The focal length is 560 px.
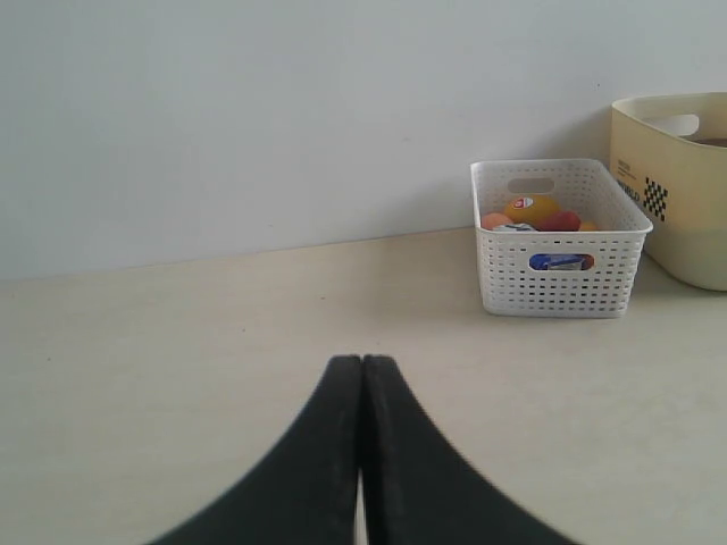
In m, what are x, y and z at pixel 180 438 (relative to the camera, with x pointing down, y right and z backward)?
(0.139, -0.132, -0.410)

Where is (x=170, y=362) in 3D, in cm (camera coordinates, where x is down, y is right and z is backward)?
(10.2, -16.8, -49.7)

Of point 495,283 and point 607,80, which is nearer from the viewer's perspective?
point 495,283

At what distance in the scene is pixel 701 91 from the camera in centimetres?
66.7

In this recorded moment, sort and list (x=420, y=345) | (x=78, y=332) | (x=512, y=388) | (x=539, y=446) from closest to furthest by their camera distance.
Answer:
(x=539, y=446)
(x=512, y=388)
(x=420, y=345)
(x=78, y=332)

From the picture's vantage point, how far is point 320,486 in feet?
0.228

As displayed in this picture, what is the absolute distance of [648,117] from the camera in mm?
666

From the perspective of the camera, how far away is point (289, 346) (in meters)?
0.503

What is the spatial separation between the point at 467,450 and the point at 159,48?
1.554ft

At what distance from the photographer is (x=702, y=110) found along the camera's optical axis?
0.667 metres

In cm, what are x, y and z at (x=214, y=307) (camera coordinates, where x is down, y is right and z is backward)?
(6.2, -15.2, -57.8)

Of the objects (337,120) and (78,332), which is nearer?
(78,332)

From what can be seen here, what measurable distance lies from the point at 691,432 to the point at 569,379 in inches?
3.36

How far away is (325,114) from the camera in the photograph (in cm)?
62.1

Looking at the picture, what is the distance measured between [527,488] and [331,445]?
12.24 inches

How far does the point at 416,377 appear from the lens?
45.1cm

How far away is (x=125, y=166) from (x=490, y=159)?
418mm

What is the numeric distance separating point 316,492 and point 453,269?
55.5 cm

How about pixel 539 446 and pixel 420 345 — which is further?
pixel 420 345

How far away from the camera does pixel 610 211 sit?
22.37 inches

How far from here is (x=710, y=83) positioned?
66.6 cm

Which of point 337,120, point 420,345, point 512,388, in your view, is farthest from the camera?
point 337,120

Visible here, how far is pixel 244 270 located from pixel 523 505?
0.408 meters
